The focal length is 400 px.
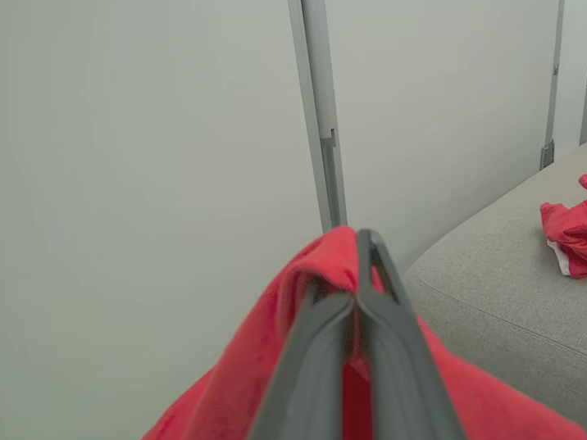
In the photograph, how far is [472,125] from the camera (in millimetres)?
1034

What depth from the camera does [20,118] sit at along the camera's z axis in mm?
467

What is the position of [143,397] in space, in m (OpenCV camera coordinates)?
(-0.216, 0.259, 0.629)

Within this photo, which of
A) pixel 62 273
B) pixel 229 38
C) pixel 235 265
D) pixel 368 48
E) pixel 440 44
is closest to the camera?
pixel 62 273

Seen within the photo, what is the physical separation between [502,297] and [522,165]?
40.59 inches

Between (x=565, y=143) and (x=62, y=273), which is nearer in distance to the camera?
(x=62, y=273)

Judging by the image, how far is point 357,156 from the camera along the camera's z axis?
796 millimetres

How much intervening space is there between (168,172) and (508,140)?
105.7 centimetres

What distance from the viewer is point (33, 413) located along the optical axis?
0.541m

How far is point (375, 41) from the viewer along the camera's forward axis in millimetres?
750

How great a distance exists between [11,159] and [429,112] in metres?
0.770

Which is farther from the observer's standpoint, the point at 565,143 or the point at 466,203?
the point at 565,143

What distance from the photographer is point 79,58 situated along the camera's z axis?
484 millimetres

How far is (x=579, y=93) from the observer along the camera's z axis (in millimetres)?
1189

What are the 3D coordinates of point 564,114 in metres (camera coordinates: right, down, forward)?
(0.932, -0.370, 1.252)

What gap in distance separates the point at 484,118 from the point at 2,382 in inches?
44.72

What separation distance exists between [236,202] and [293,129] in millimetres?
157

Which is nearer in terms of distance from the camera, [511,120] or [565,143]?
[511,120]

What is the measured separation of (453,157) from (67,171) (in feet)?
2.805

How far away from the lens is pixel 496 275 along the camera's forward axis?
489mm

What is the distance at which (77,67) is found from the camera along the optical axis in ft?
1.591

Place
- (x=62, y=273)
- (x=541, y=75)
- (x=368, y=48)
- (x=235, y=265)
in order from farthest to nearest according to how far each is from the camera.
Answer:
(x=541, y=75) → (x=368, y=48) → (x=235, y=265) → (x=62, y=273)

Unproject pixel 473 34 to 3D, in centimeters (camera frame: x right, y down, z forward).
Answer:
(44.6, -46.9, 93.9)
